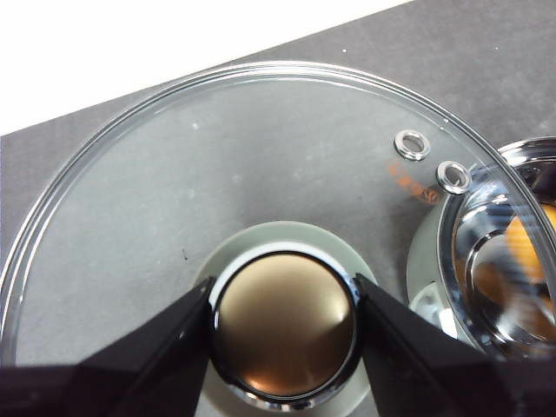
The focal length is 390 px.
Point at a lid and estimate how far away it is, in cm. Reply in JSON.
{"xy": [333, 148], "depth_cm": 55.7}
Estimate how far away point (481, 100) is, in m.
0.550
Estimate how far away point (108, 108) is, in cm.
61.5
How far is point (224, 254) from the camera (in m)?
0.122
